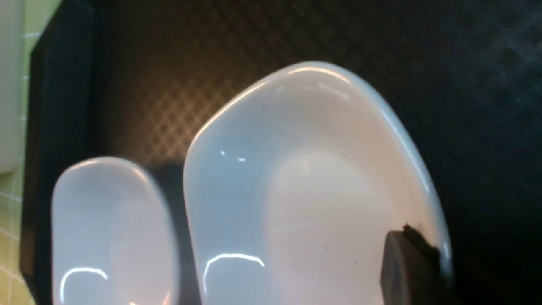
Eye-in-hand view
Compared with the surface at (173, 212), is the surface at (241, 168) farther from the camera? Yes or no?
No

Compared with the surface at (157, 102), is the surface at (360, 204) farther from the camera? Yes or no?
No

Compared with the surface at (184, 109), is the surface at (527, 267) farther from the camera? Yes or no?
No

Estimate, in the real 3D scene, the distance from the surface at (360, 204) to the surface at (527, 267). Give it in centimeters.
6.2

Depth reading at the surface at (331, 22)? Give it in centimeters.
17.8

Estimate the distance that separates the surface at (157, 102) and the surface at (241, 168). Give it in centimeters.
10.1

